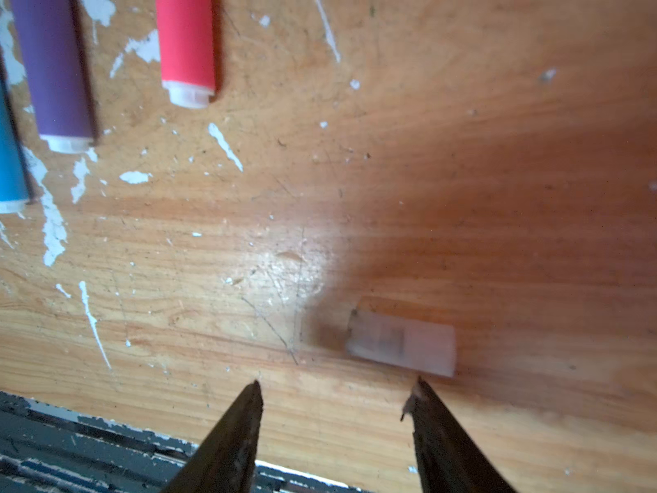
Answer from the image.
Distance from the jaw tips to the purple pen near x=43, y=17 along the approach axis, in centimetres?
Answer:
Something like 5.8 cm.
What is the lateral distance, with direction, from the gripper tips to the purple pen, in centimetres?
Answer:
10.0 cm to the left, approximately.
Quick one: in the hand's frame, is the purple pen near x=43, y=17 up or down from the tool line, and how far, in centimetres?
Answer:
Go 10.9 cm up.
